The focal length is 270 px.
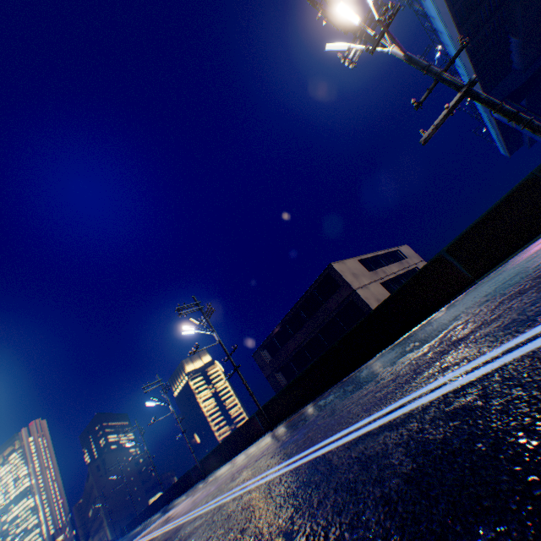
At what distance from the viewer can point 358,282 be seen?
23141 millimetres

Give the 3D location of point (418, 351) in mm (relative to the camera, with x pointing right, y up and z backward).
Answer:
(2357, -1282, -4297)

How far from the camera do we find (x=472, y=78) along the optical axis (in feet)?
23.1

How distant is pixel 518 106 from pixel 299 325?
122 ft

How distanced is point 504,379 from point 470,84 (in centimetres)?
883

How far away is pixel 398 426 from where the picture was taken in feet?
6.40

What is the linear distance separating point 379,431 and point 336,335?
77.2 feet

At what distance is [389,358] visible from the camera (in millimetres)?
6266

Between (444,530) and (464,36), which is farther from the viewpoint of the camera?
(464,36)

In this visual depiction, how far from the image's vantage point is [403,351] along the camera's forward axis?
5664 millimetres

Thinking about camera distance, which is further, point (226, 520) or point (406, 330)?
point (406, 330)

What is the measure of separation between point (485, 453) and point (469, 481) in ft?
0.48

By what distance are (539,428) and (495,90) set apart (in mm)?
46505

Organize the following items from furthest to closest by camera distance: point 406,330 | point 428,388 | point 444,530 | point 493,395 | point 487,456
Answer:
1. point 406,330
2. point 428,388
3. point 493,395
4. point 487,456
5. point 444,530

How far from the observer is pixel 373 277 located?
82.4 feet

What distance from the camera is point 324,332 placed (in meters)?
25.5

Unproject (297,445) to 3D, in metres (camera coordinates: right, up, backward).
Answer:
(0.43, -2.81, -4.33)

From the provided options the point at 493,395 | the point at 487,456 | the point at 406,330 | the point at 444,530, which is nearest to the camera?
the point at 444,530

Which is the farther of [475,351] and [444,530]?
[475,351]

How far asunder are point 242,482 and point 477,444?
17.1ft

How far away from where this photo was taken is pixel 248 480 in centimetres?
468

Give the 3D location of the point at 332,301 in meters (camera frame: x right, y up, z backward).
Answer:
(5.42, -2.69, -23.58)

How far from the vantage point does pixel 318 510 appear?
5.37 ft
